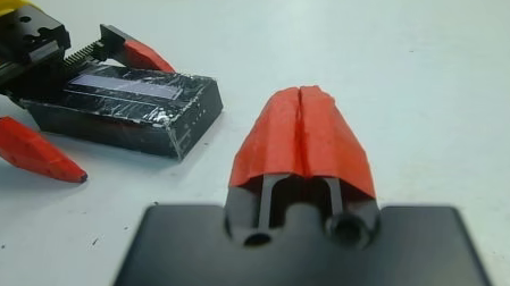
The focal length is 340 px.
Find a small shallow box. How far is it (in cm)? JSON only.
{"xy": [141, 110], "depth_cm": 20.1}
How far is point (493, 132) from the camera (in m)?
0.208
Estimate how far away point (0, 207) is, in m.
0.179
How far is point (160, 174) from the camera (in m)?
0.193
